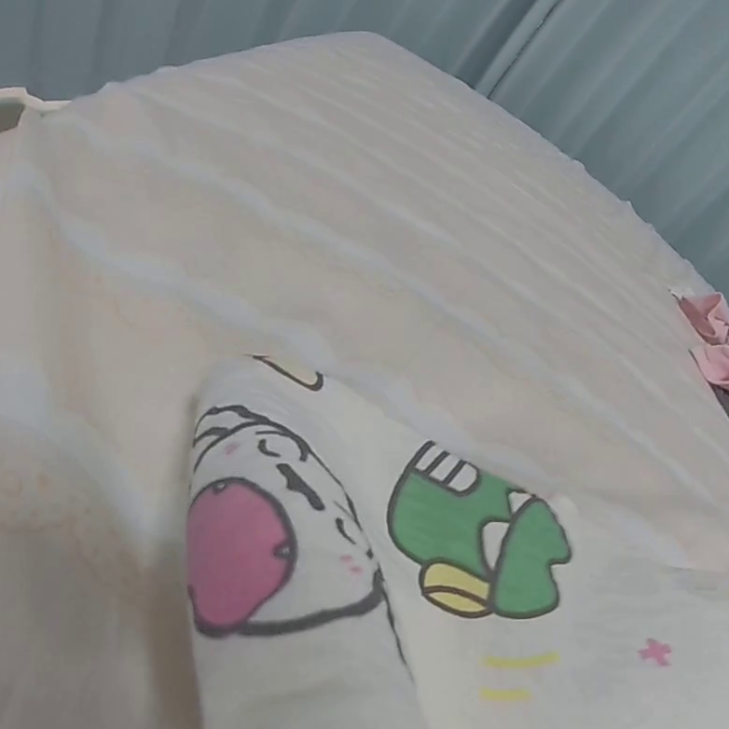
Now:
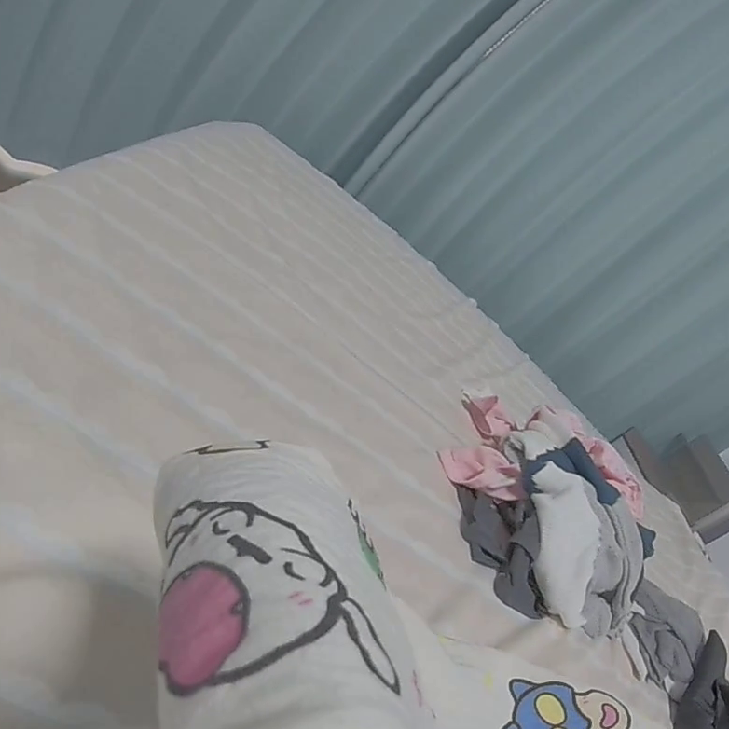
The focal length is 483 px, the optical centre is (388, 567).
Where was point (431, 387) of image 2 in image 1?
[650, 284]
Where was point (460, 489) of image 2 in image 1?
[718, 392]
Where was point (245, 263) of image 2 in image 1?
[455, 146]
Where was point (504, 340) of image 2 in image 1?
[666, 245]
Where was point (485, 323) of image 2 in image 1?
[646, 226]
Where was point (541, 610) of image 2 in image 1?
out of view
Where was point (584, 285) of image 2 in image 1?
out of view
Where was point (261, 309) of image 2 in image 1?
[495, 189]
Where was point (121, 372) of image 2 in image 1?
[415, 231]
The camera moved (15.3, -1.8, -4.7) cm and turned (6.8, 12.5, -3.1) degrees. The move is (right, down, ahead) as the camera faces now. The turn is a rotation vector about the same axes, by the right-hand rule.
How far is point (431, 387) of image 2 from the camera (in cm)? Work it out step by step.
Match in image 1: (650, 284)
Lens distortion: too large to triangulate
Depth ≈ 61.5 cm
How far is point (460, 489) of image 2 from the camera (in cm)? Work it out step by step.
Match in image 1: (718, 392)
Lens distortion: too large to triangulate
Depth ≈ 52.1 cm
